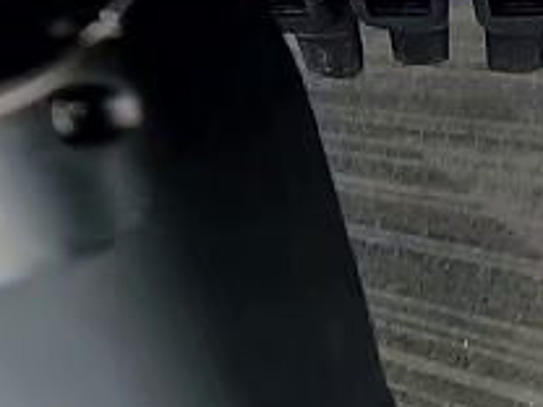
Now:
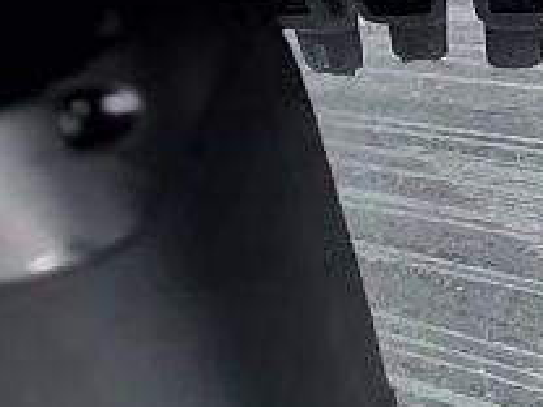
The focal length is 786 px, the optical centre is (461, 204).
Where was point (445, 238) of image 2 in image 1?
[434, 220]
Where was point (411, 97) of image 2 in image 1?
[405, 90]
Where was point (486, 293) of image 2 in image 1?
[469, 270]
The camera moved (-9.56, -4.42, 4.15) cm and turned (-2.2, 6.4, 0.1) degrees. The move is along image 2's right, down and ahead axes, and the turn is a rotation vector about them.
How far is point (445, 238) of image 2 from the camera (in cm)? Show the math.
Match in image 1: (434, 220)
Lens distortion: small
Without the rotation = (434, 220) rotated by (2.2, -6.4, -0.1) degrees = (345, 190)
Disparity in x = 345 − 445 = -100 px
Pixels from centre = 345 − 461 = -116 px
Depth = (focal length × move right − pixels from centre × move ahead) / disparity = (786 × (-9.56) − (-116) × 4.15) / (-100) = (-7514.16 − (-481.4)) / (-100) = -7032.76 / (-100) = 70.3 cm
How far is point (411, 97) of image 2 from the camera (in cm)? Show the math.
Match in image 1: (405, 90)
Lens distortion: small
Without the rotation = (405, 90) rotated by (2.2, -6.4, -0.1) degrees = (315, 57)
Disparity in x = 315 − 411 = -96 px
Pixels from centre = 315 − 461 = -146 px
Depth = (focal length × move right − pixels from centre × move ahead) / disparity = (786 × (-9.56) − (-146) × 4.15) / (-96) = (-7514.16 − (-605.9)) / (-96) = -6908.26 / (-96) = 72.0 cm
